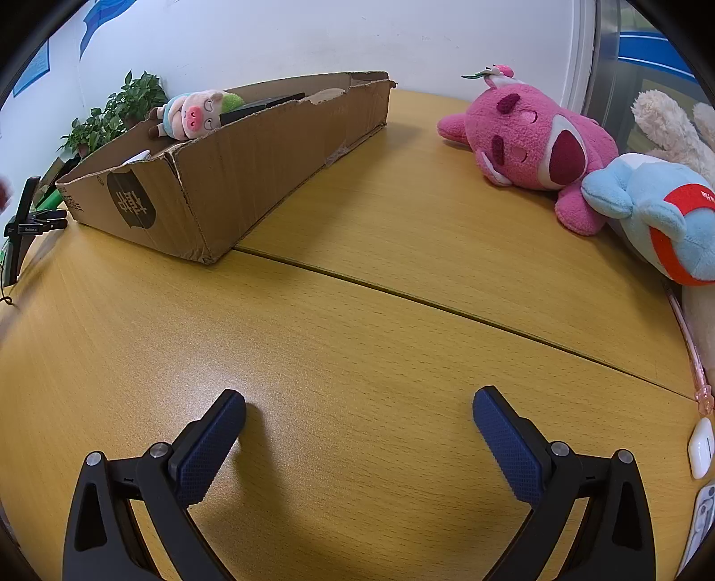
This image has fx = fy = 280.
Input: Is the spot at pixel <550, 366> at a shallower depth than the spot at pixel <142, 334>? (Y/N)
Output: Y.
Input: How far is the spot at pixel <459, 516> from where the picture was taken, in cm?
Output: 8.2 cm.
Input: Compute the depth of the spot at pixel <292, 296> in camera coordinates. (Unit: cm)
Output: 15.2 cm.
Input: Is distance camera to the spot at pixel <568, 378> smaller than 20 cm? (Y/N)
Output: Y.
